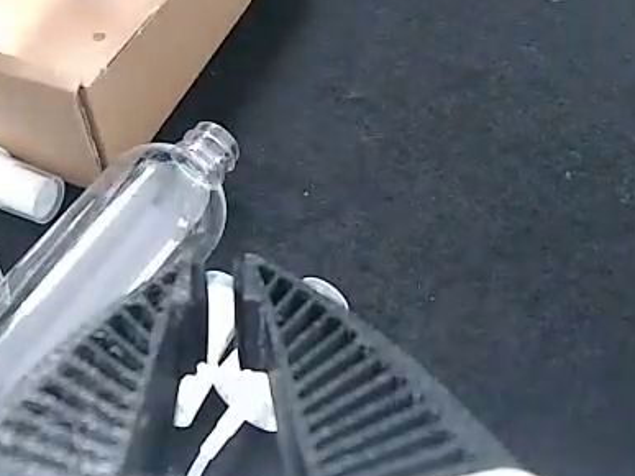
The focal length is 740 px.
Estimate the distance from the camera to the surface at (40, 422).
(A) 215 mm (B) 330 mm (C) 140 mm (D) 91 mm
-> D
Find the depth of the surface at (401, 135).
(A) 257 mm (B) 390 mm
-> A
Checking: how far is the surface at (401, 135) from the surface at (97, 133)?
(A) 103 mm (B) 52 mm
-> A
